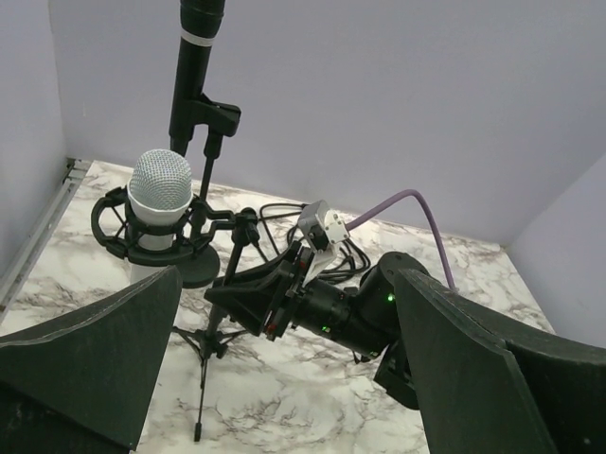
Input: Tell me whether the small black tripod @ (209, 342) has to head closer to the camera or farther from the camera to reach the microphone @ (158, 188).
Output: closer
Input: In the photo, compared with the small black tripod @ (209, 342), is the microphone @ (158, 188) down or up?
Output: up
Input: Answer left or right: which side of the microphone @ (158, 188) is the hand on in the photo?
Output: right
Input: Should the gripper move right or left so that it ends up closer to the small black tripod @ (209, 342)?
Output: left
